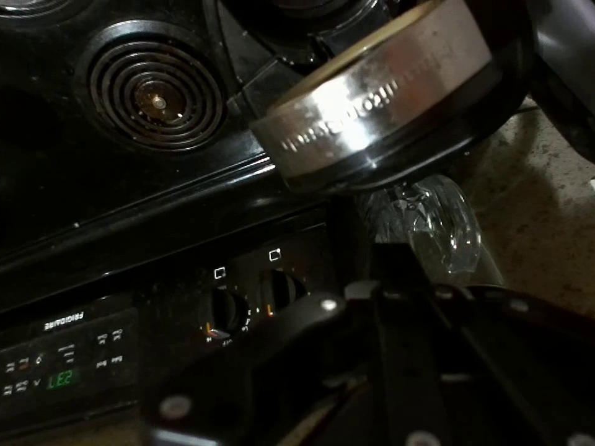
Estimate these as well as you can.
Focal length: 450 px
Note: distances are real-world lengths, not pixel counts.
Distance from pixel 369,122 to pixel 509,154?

0.571 m

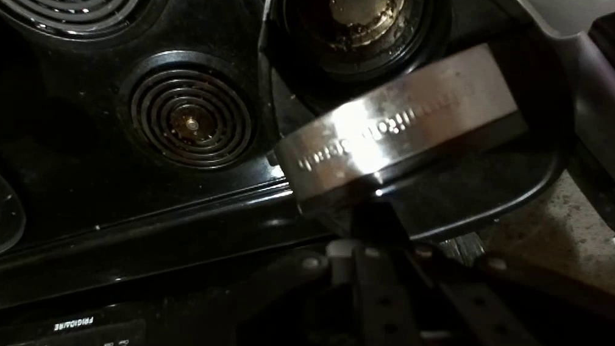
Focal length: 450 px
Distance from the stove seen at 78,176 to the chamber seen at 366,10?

0.520 m

